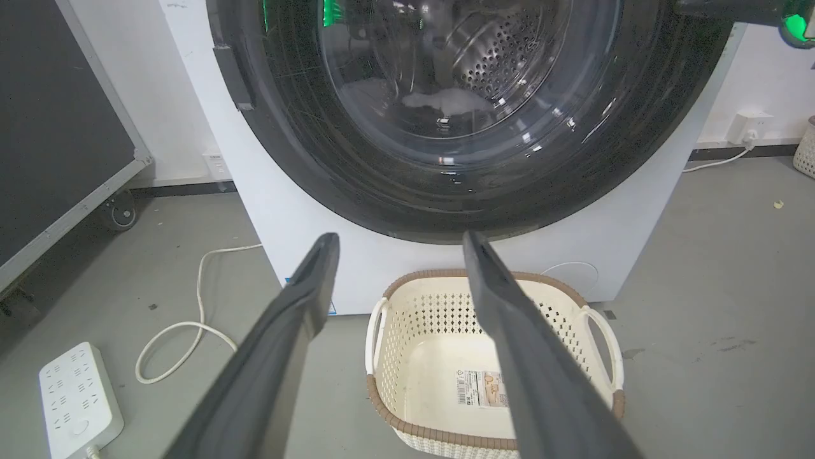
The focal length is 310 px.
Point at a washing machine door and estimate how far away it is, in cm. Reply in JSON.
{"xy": [458, 190], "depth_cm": 39.7}
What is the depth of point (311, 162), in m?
0.368
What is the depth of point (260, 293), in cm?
70.8
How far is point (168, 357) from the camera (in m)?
0.599
